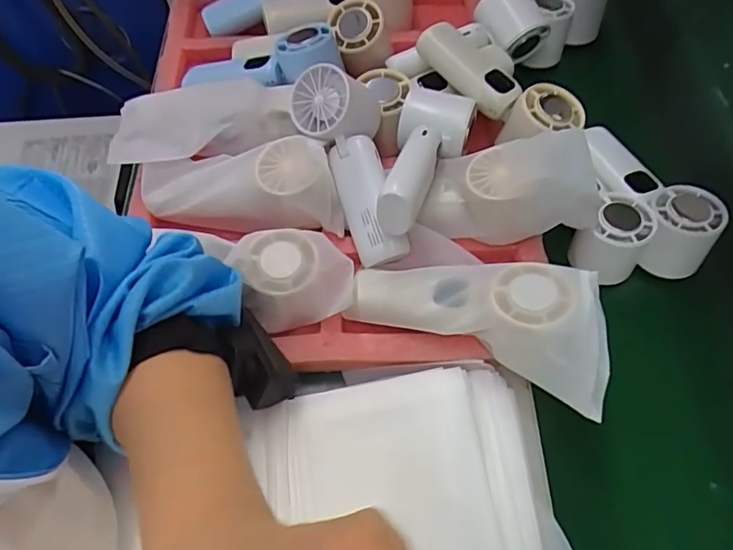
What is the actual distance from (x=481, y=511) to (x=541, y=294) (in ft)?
0.444

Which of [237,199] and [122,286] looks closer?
[122,286]

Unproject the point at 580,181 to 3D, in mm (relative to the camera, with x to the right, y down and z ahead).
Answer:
(145, -63, 360)

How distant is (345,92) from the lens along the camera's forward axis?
0.391 meters

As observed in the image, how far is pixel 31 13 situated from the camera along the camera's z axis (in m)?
0.838

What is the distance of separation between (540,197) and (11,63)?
946mm

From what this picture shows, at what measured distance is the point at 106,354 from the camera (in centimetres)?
27.1

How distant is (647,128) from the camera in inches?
27.21

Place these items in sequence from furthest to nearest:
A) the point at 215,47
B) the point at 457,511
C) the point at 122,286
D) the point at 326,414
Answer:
the point at 215,47 → the point at 326,414 → the point at 457,511 → the point at 122,286

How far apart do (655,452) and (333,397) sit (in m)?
0.307

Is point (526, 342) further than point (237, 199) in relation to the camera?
No

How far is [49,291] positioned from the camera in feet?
0.748

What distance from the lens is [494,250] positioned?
1.398 feet

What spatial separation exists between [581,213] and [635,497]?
10.59 inches

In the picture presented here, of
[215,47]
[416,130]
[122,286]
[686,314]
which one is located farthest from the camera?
[215,47]

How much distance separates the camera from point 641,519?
1.538 feet

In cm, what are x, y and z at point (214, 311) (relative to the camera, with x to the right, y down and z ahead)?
(-9.1, 2.2, 31.9)

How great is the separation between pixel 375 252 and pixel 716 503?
1.189ft

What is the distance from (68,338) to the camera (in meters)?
0.247

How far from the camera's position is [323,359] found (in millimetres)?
383

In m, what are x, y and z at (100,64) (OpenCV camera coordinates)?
(-0.437, -0.347, 0.876)

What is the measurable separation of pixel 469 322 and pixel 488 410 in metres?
0.073
